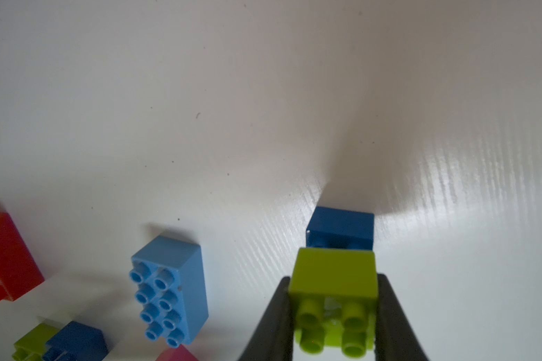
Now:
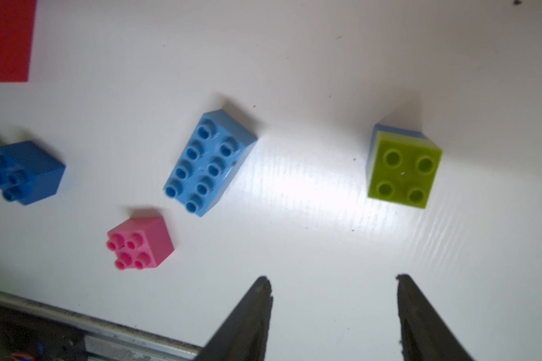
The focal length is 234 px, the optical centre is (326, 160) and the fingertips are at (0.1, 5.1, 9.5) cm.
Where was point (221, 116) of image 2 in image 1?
[152, 247]
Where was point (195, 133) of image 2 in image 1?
[132, 280]
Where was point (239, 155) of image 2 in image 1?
[178, 280]
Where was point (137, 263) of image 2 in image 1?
out of view
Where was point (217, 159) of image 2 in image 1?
[166, 292]
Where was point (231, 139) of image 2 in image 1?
[164, 269]
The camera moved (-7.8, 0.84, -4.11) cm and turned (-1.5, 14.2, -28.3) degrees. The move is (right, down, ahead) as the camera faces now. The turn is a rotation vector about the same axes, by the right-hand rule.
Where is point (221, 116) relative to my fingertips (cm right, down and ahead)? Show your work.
In image 1: (152, 247)
Lens distortion: small
Corrected for the turn = (152, 247) rotated by (1.5, -14.2, 28.3) degrees = (14, 129)
Disparity in x = 14 − 221 = -207 px
Pixels from centre = 14 − 326 = -312 px
Depth = (focal length × move right − pixels from centre × move ahead) / disparity = (234 × (-7.8) − (-312) × (-4.11)) / (-207) = (-1825.2 − 1282.32) / (-207) = -3107.52 / (-207) = 15.0 cm
Right of the camera ≈ -6.8 cm
Down from the camera ≈ -2.6 cm
From the fingertips = (right, down, depth) − fingertips = (-6.8, -2.6, 15.0) − (0.1, 5.1, 9.5) = (-6.9, -7.7, 5.5) cm
Between the fingers? no
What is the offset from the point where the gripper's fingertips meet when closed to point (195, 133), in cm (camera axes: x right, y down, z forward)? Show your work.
In image 1: (132, 280)
Lens distortion: small
Corrected for the turn = (132, 280) rotated by (1.5, -14.2, 28.3) degrees = (-40, 154)
Disparity in x = -40 − 195 = -235 px
Pixels from centre = -40 − 326 = -366 px
Depth = (focal length × move right − pixels from centre × move ahead) / disparity = (234 × (-7.8) − (-366) × (-4.11)) / (-235) = (-1825.2 − 1504.26) / (-235) = -3329.46 / (-235) = 14.2 cm
Right of the camera = (x − centre x) × depth / focal length = (195 − 326) × 14.2 / 234 = -7.9 cm
Down from the camera = (y − centre y) × depth / focal length = (133 − 160) × 14.2 / 234 = -1.6 cm
From the fingertips = (right, down, depth) − fingertips = (-7.9, -1.6, 14.2) − (0.1, 5.1, 9.5) = (-8.0, -6.7, 4.7) cm
Between the fingers? no
